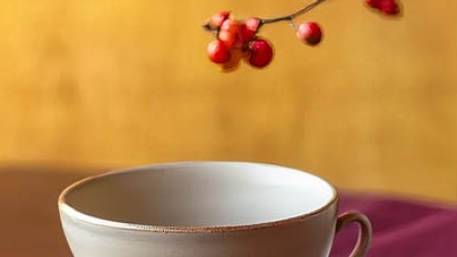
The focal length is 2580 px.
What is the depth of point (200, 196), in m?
0.945
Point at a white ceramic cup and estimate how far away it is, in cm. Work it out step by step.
Pixel: (208, 249)
Edge pixels: (69, 242), (363, 253)
Apparent size = √((363 − 69)² + (253 − 242)²) = 294 px
Real size ≈ 9.9 cm
Depth = focal length × real size ÷ apparent size = 2580 × 9.9 ÷ 294 = 86.9 cm
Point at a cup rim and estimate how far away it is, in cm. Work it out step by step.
Pixel: (191, 229)
Edge pixels: (59, 205), (336, 195)
Apparent size = √((336 − 59)² + (205 − 195)²) = 277 px
Real size ≈ 9.5 cm
Depth = focal length × real size ÷ apparent size = 2580 × 9.5 ÷ 277 = 88.5 cm
